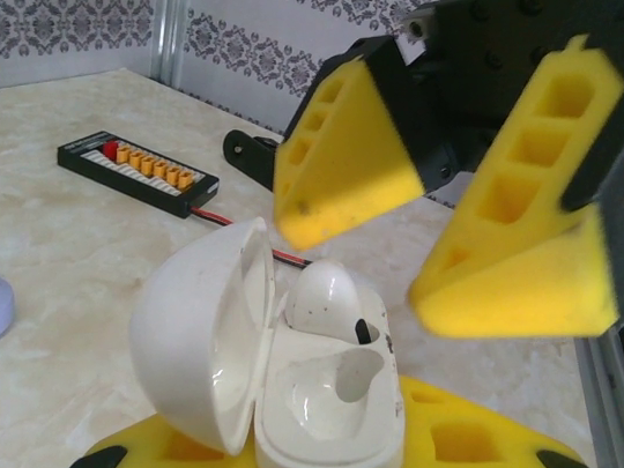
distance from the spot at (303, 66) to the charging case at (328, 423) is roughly 28 in
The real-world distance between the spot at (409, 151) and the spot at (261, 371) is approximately 5 in.
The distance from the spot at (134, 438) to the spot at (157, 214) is 15 in.
